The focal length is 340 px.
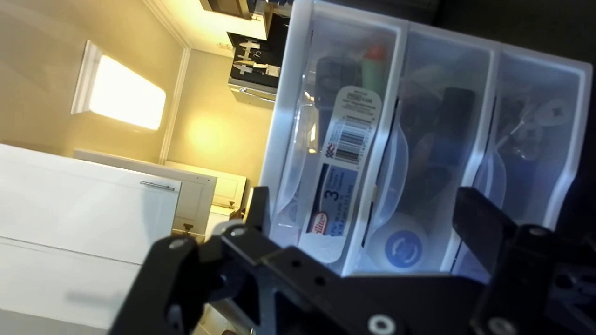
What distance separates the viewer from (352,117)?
188 mm

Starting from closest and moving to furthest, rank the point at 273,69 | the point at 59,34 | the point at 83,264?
the point at 83,264
the point at 59,34
the point at 273,69

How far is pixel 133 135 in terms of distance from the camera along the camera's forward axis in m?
3.249

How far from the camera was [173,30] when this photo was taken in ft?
11.866

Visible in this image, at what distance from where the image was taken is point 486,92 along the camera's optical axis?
18.9 cm

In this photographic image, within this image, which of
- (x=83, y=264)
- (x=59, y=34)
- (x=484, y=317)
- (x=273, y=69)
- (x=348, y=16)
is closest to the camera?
(x=484, y=317)

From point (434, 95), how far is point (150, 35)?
363.6 centimetres

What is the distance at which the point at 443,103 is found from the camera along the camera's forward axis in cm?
19.4

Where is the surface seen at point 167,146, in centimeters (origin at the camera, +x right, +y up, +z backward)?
(-150.8, 25.0, -389.2)

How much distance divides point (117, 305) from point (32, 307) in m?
0.378

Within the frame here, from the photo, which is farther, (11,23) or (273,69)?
(273,69)

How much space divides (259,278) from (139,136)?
362.9 centimetres

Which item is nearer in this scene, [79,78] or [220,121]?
[79,78]

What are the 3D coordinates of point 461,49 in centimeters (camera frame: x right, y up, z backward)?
(9.1, 6.8, -19.3)

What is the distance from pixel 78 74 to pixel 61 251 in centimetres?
139.0

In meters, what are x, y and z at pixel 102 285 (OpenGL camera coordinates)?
(-0.909, -0.540, -1.574)

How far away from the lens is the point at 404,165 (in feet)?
0.597

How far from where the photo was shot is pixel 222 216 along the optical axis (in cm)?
354.0

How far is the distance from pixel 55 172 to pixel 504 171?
1.835 meters

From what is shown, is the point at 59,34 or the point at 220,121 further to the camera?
the point at 220,121

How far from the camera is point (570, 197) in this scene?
0.184 metres

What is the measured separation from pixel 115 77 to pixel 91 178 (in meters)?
1.507

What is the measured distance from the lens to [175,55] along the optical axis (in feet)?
12.621
